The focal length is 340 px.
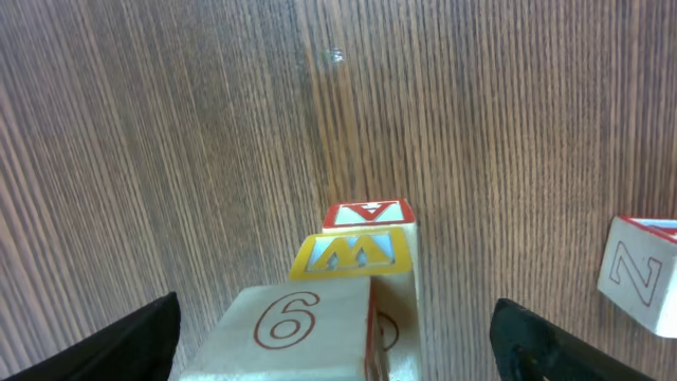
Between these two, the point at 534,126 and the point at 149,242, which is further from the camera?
the point at 149,242

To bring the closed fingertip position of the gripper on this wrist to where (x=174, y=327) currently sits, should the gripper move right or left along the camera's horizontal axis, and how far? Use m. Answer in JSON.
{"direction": "left", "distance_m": 0.044}

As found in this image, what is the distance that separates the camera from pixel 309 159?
13.5cm

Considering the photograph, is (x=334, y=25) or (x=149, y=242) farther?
(x=149, y=242)

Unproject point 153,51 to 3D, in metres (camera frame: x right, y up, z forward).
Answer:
(-0.069, 0.053, 0.130)

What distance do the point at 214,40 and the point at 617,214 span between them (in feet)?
0.541

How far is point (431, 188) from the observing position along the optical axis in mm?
133

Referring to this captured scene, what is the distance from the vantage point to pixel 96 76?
0.441ft

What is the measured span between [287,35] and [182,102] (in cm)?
4.9

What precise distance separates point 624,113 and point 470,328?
10.1 cm

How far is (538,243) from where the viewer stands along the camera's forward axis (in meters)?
0.134

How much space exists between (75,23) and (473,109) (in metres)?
0.153

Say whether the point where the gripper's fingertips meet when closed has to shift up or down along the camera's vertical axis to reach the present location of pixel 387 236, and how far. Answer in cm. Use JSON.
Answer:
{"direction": "up", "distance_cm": 2.1}

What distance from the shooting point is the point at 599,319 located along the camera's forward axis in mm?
140

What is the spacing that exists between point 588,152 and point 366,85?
0.085 m

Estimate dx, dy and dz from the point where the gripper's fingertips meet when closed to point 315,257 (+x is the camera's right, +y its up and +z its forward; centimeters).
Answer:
(-0.5, 1.6, 0.1)

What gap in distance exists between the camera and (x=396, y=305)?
83mm

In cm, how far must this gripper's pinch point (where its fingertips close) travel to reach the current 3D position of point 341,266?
1.6

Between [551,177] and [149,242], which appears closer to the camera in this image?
[551,177]

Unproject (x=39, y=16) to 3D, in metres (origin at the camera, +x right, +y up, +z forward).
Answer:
(-0.113, 0.066, 0.130)

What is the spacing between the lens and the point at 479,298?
0.467ft

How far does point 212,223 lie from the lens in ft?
0.478

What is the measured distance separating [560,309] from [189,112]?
0.170 meters

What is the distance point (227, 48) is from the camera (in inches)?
5.00

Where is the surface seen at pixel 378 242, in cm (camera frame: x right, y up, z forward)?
(1.2, -1.5, 9.8)
